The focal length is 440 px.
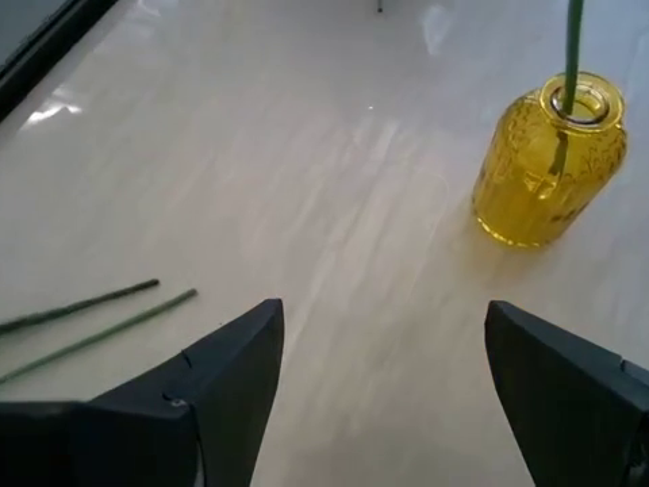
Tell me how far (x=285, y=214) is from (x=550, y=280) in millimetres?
176

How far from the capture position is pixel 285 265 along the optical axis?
0.29 m

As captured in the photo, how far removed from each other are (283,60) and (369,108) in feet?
0.30

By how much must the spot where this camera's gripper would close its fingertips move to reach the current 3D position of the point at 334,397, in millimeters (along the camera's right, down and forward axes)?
(-7, 67, 140)

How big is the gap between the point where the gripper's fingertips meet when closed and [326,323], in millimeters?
161

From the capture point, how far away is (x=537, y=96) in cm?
21.0

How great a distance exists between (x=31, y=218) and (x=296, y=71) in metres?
0.23

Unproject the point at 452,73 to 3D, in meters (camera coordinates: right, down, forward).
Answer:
(0.102, -0.135, 0.346)

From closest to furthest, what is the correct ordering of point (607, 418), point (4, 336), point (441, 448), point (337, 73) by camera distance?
point (607, 418)
point (441, 448)
point (4, 336)
point (337, 73)

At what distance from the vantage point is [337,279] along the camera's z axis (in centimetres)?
27.9

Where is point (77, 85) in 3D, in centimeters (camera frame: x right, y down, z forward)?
(-21.0, -13.4, 37.5)

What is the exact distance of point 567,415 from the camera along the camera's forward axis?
0.07 m

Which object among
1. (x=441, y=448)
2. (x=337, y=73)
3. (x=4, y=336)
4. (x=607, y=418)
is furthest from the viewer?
(x=337, y=73)

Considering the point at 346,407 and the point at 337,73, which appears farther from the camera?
the point at 337,73

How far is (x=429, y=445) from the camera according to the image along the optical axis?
233mm

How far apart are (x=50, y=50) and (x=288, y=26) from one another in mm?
210

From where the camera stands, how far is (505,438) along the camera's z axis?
23.1cm

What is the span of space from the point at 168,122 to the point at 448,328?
261mm

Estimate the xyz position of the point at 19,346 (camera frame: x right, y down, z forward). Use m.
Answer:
(-0.193, 0.065, 0.277)

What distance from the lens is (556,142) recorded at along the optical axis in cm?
20.3

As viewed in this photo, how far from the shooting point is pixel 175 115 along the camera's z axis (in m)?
0.35

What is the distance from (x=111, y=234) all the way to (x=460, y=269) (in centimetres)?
23.8

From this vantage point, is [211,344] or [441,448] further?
[441,448]

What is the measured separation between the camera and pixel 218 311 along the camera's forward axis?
0.907 ft

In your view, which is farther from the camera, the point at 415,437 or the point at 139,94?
the point at 139,94

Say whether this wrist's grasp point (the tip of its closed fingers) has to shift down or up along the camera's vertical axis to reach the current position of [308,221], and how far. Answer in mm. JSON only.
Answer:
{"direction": "up", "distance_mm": 35}

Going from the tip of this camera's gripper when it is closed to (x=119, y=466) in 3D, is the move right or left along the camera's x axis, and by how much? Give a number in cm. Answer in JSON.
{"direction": "left", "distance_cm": 3.2}
